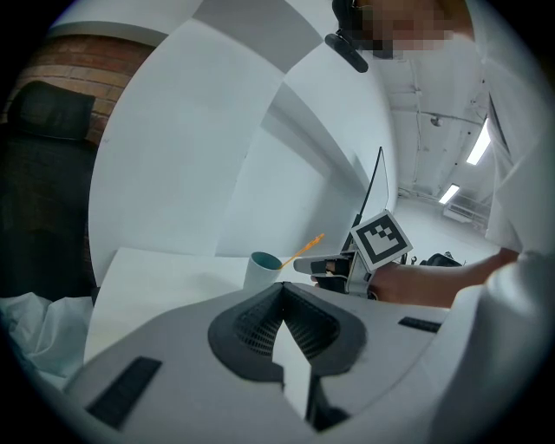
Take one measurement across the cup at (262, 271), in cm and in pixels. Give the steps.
Real span ≈ 7.1 cm
Endpoints: (246, 268), (279, 275)
Span in pixels = √((279 - 246)² + (275 - 268)²) = 34 px
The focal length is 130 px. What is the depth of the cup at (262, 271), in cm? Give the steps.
Distance = focal length · real span / span in pixels = 130 · 7.1 / 34 = 27.1 cm
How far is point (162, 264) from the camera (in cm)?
26.4
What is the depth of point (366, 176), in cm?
110.5
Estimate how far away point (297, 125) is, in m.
0.64
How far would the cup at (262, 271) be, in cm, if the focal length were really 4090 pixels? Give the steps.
Distance = focal length · real span / span in pixels = 4090 · 7.1 / 34 = 854.1 cm
